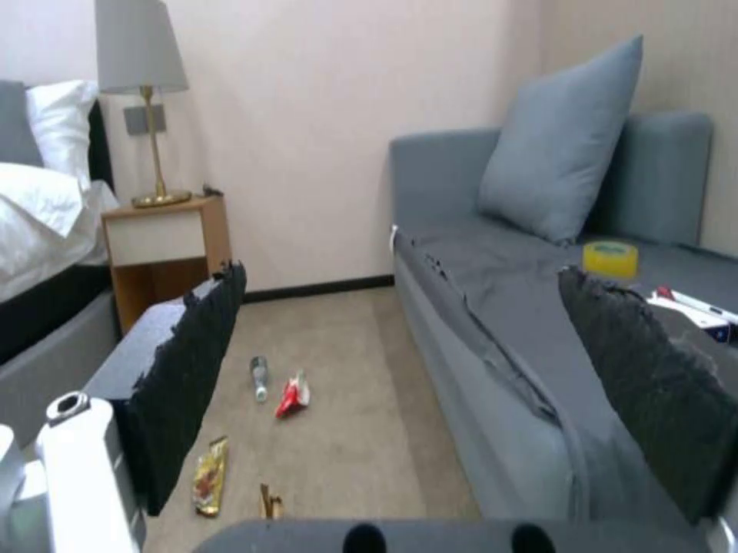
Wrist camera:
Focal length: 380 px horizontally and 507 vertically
Guess how far the point at (730,131) is from the lens.
Answer: About 100.5 centimetres
How far from the camera would you say the point at (324,153) is?
Answer: About 185.9 centimetres
How far is the point at (316,385) from me, looking through this camera?
Answer: About 126.1 centimetres
Who's farther from the camera here, the point at (510,461) or the point at (344,275)?
Answer: The point at (344,275)
From the camera, how far is the point at (461,254)?
Answer: About 113.5 centimetres
Estimate how far from the lens the point at (337,476) is.
Answer: About 91.3 centimetres
Tell me how far it is between the point at (337,476) and the point at (461,254).
Answer: About 59.6 centimetres
How far is it from the point at (510,461) over to the point at (316,385)?
Answer: About 80.1 centimetres
